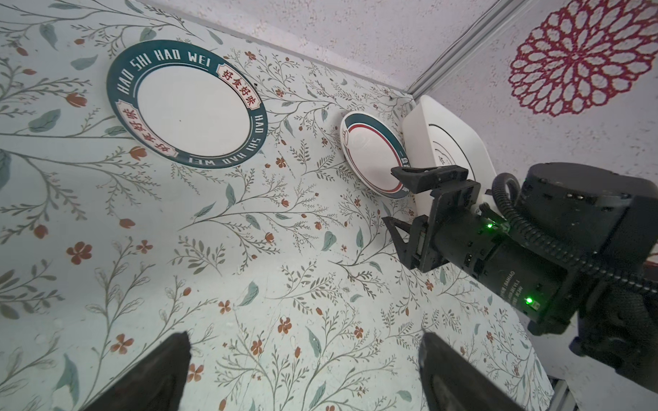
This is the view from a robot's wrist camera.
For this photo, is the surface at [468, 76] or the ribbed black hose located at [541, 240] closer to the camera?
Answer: The ribbed black hose located at [541, 240]
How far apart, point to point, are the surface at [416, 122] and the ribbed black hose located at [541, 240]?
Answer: 409 mm
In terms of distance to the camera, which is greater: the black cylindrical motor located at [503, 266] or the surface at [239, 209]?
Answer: The surface at [239, 209]
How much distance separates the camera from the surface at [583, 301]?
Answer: 186 mm
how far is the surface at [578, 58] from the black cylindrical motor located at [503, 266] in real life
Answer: 562 mm
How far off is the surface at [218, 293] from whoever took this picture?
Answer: 231 mm
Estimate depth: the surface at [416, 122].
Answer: 547 mm
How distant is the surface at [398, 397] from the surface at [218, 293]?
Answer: 255 mm
